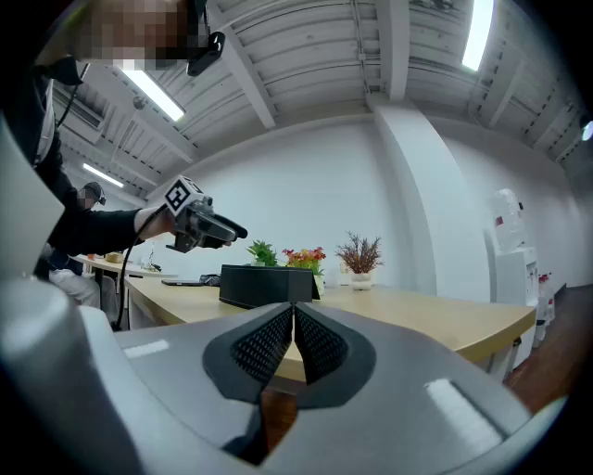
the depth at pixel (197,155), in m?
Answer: 1.95
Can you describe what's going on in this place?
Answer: Someone in dark clothing stands at a light wood table, with a handheld device carrying a black-and-white marker at their hand. Small potted plants and a black box-like object sit on the table, and another person is seated in the background. The room has white walls and an exposed ceiling with long lights, and a gripper's jaws fill the foreground.
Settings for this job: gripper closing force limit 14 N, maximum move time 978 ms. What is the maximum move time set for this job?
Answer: The maximum move time is 978 ms.
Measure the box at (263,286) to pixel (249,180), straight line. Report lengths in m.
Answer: 1.61
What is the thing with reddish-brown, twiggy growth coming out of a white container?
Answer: A potted plant.
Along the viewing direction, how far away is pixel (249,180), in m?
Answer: 1.58
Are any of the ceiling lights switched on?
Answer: Yes, several are lit.
